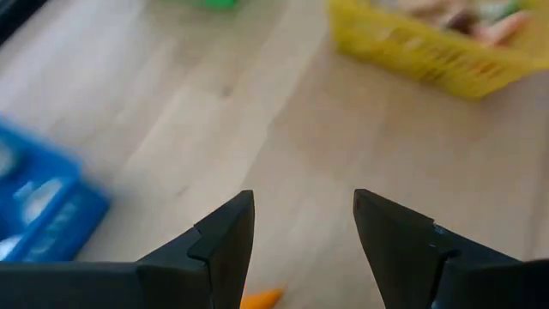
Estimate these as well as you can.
Q1. need to line the fingers up with the yellow basket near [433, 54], which way, left or right?
A1. Right.

